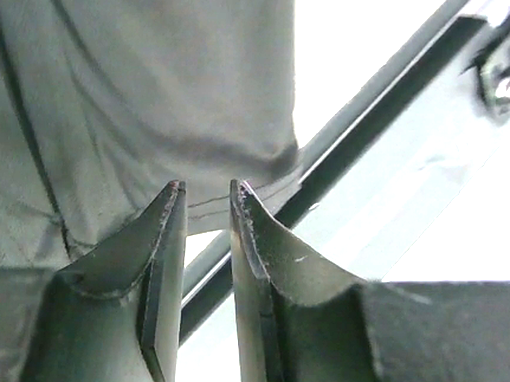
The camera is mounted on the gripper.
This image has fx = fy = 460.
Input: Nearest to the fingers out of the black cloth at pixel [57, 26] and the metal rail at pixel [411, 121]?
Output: The black cloth.
